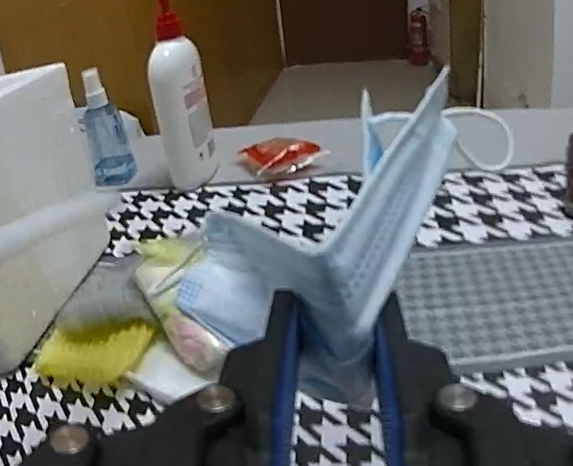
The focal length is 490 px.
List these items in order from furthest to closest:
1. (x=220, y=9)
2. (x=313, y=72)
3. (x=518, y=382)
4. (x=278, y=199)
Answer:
(x=313, y=72)
(x=220, y=9)
(x=278, y=199)
(x=518, y=382)

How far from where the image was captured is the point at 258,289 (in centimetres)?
12.2

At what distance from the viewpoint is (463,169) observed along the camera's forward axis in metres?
0.437

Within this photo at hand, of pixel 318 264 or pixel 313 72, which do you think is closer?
pixel 318 264

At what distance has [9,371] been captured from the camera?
0.279 m

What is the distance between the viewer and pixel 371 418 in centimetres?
23.1

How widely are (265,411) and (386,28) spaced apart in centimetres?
394.4

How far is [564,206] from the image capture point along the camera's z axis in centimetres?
35.2

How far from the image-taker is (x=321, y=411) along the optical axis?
9.43 inches

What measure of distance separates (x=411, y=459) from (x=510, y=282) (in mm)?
258

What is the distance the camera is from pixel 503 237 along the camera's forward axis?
33.7 centimetres

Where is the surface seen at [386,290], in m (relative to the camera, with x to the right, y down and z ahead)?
(0.022, 0.013, 0.108)

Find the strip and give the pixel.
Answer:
(40, 232)

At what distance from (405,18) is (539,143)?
137.85 inches

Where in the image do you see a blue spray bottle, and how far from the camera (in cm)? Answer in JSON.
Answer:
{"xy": [102, 140], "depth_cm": 49.4}

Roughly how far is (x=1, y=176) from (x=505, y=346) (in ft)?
1.059

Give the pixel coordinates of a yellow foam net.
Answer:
[95,346]

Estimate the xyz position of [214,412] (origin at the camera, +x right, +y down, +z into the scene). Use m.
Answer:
(-0.013, 0.031, 0.079)

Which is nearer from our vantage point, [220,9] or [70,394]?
[70,394]

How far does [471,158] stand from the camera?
44.7 centimetres
